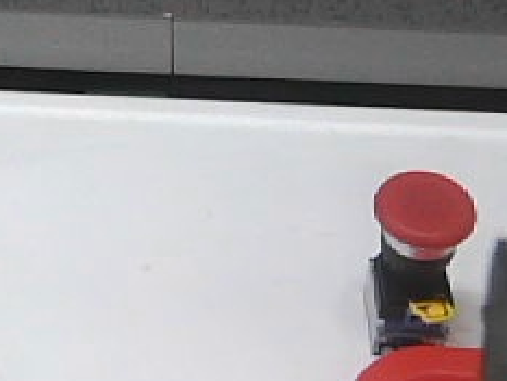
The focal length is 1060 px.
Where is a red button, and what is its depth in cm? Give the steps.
Location: (423, 210)
Opposite edges: (392, 178), (458, 245)
Size in the image = √((458 - 392)² + (245 - 178)²) = 94 px
Physical size ≈ 3.7 cm
Depth = focal length × physical size / size in the image = 1060 × 3.7 / 94 = 41.7 cm
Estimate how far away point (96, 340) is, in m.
0.452
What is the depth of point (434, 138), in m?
0.548
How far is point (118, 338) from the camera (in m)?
0.453
